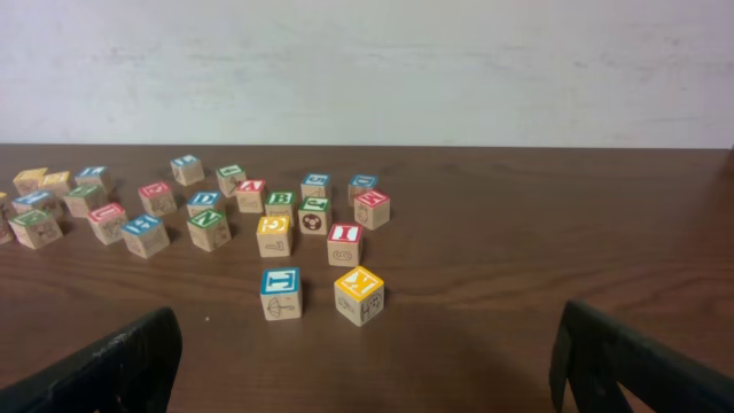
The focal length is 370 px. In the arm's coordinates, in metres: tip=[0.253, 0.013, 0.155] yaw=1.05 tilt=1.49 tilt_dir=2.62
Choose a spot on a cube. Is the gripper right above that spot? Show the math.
Cube: pixel (249, 187)
Where the gripper would land: below the image
Gap right in the image ≈ -0.140 m
Gap up in the image ≈ 0.329 m
Image right, in the arm's axes = (cos(yaw), sin(yaw)) = (cos(1.05), sin(1.05)) = (0.498, 0.867)
Image up, in the arm's axes = (-sin(yaw), cos(yaw)) = (-0.867, 0.498)
Move = gap right * image right + gap up * image up = -0.140 * (0.498, 0.867) + 0.329 * (-0.867, 0.498) = (-0.355, 0.042) m
Target = tip + move = (0.253, 0.013) + (-0.355, 0.042) = (-0.102, 0.055) m
Length of the move = sqrt((-0.355)^2 + 0.042^2) = 0.357 m
Lined up (within 0.02 m)? 0.357 >= 0.02, so no
